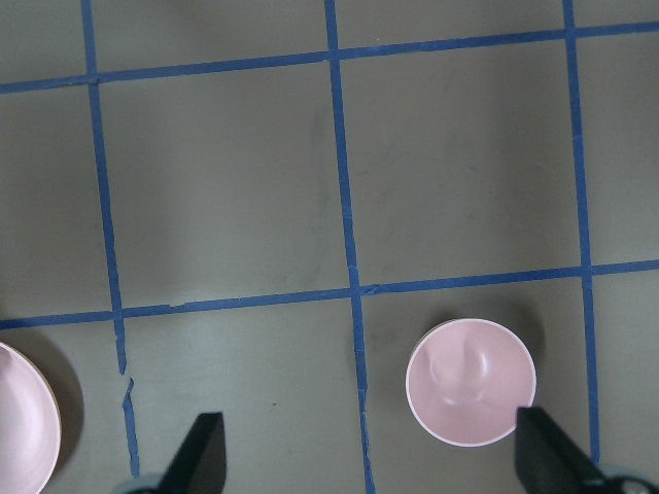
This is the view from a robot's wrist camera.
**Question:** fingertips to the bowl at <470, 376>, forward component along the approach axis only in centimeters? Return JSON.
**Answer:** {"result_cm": 31.8}

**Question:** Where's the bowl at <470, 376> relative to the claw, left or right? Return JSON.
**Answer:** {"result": "right"}

